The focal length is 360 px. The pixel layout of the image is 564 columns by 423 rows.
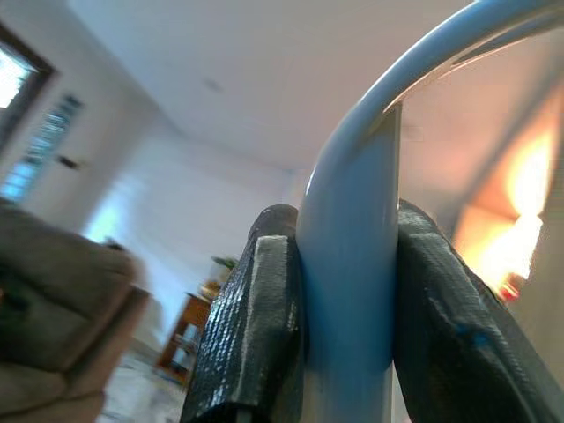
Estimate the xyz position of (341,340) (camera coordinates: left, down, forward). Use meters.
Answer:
(-0.012, 0.028, 0.072)

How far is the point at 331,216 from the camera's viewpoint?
0.068 m

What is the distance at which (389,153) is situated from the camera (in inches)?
2.65

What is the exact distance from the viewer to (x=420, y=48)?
6.5cm

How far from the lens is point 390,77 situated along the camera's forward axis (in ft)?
0.214

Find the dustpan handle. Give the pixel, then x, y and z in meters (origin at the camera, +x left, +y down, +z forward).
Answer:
[352,265], at (-0.013, 0.012, 0.069)

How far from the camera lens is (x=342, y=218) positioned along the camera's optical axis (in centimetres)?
6.8

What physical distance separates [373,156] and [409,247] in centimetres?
1.9

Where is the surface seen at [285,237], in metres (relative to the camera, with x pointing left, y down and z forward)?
(-0.001, 0.007, 0.071)

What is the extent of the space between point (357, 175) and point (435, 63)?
0.023 m

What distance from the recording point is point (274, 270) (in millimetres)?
63

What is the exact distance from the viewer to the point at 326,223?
6.9cm

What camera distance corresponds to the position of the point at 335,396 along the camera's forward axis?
0.075 m
